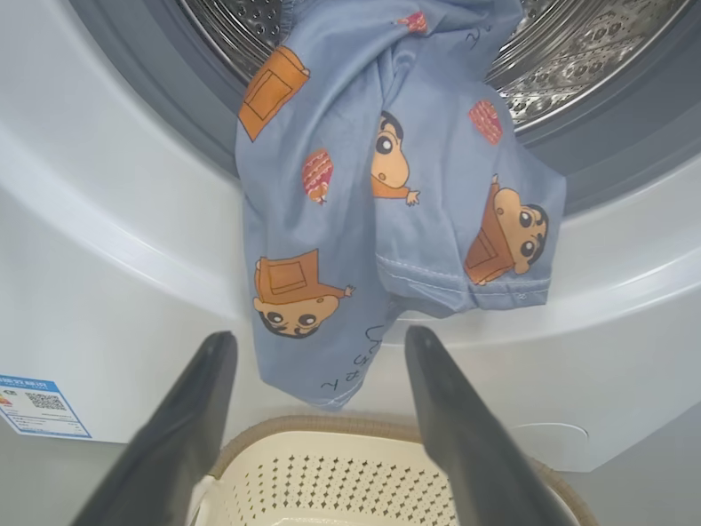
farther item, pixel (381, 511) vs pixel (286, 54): Pixel (381, 511)
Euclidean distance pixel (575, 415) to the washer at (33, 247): 38.4 centimeters
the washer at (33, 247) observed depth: 20.6 centimeters
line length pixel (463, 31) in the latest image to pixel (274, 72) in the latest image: 9.8 centimeters
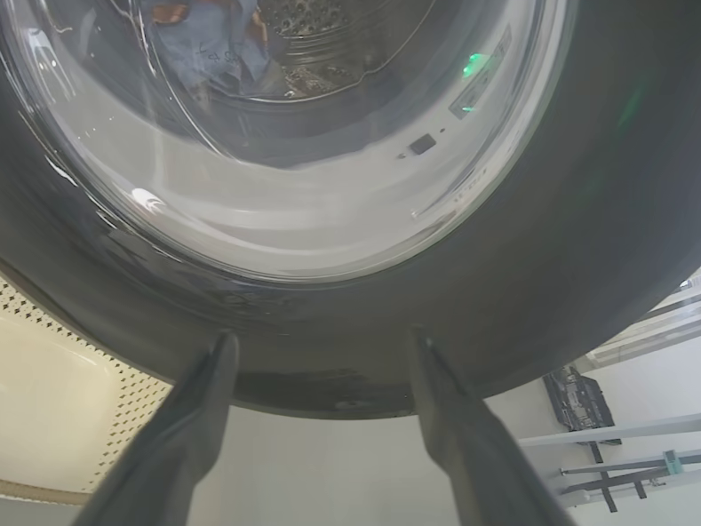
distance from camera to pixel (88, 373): 49.8 centimeters
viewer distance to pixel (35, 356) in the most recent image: 46.6 centimeters
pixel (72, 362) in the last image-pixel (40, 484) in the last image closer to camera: Pixel (40, 484) in the last image
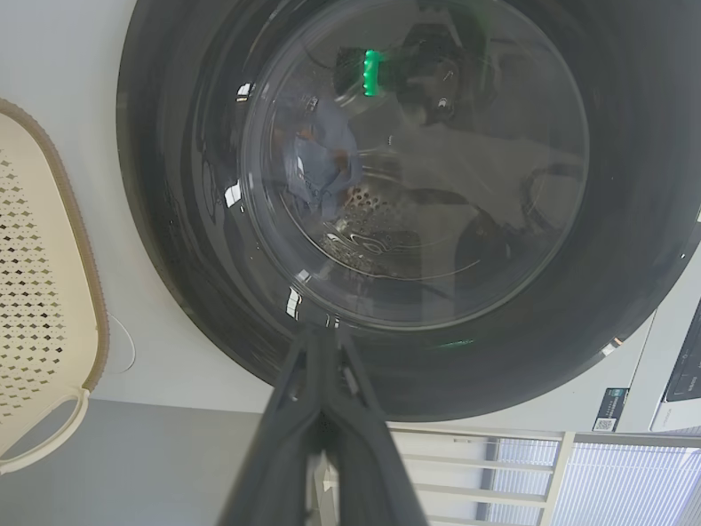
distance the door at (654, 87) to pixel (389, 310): 26.2 centimeters
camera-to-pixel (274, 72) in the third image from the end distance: 18.2 centimeters
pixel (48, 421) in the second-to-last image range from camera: 45.2 centimeters
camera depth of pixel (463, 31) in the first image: 21.1 centimeters
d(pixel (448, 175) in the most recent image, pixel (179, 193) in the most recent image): 22.5 centimeters
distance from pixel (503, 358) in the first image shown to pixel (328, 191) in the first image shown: 17.4 centimeters
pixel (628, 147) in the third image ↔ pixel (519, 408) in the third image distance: 27.8 centimeters
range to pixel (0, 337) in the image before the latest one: 44.1 centimeters
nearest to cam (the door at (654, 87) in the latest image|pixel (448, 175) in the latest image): The door at (654, 87) in the latest image
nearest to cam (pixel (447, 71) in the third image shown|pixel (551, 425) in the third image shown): Pixel (447, 71) in the third image shown
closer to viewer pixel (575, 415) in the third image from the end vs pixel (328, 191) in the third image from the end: Pixel (328, 191) in the third image from the end
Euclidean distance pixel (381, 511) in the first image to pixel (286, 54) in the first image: 36.7 centimeters
